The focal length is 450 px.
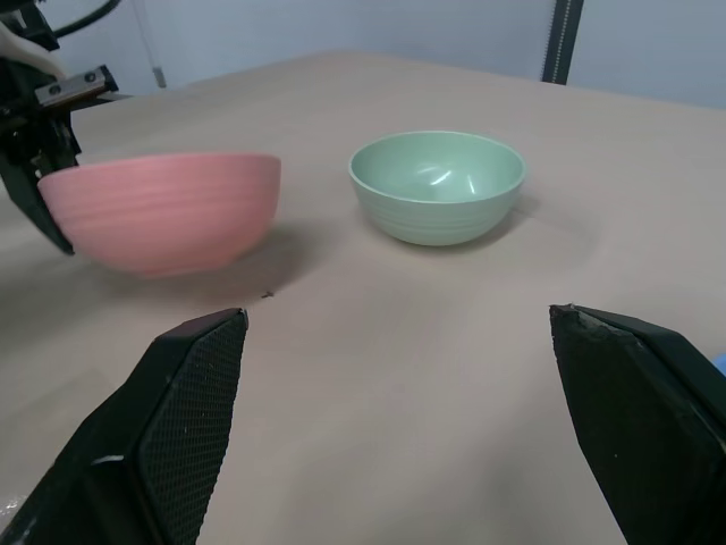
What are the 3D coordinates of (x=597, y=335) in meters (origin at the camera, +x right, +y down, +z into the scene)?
(0.044, 0.011, 0.081)

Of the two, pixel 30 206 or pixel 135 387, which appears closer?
pixel 135 387

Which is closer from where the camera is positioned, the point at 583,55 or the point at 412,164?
the point at 412,164

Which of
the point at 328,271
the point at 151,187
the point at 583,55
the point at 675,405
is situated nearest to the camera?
the point at 675,405

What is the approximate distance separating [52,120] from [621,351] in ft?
0.99

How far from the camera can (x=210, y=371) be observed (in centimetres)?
7.9

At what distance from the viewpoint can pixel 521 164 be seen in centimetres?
31.8

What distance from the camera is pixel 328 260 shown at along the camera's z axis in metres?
0.32

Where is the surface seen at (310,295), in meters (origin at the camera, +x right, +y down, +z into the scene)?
(-0.030, 0.015, 0.292)

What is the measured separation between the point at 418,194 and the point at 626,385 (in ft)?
1.02

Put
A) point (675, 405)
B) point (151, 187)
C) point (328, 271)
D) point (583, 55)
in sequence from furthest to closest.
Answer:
point (583, 55), point (328, 271), point (151, 187), point (675, 405)

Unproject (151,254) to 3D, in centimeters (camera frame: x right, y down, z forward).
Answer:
(-10.8, -0.9, 23.4)

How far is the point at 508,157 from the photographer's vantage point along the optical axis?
33.9 cm

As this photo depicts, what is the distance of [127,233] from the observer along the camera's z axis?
22.4 cm

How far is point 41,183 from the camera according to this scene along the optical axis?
0.22 meters

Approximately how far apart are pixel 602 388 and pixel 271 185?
8.49 inches

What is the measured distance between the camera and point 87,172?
0.21 m

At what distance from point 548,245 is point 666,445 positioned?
0.29 meters

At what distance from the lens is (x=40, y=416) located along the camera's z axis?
0.23 metres

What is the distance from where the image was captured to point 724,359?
0.23 m

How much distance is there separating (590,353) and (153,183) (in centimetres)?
20.2

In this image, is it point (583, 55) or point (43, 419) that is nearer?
point (43, 419)

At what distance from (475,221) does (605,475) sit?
233 millimetres
